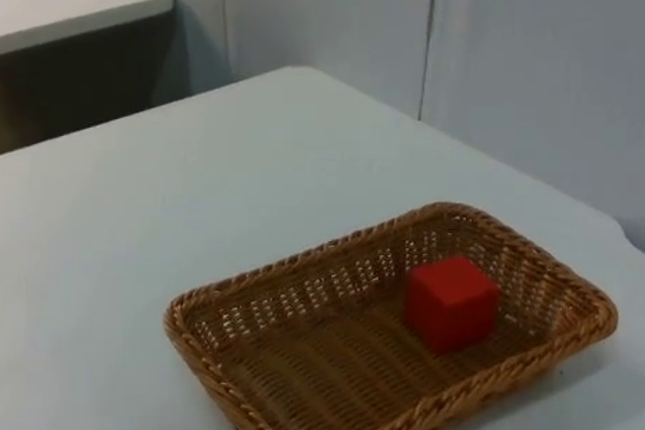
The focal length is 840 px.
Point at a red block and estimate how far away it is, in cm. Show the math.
Location: (451, 305)
Endpoints: (405, 316), (500, 292)
Size in the image = √((500 - 405)² + (316 - 292)²) = 98 px
Actual size ≈ 7.4 cm
Distance from the camera = focal length · actual size / size in the image = 840 · 7.4 / 98 = 63.4 cm
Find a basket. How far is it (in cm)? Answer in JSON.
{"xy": [300, 346], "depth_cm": 64.8}
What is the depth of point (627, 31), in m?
0.734
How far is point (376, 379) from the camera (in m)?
0.621
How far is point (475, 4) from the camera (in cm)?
84.9
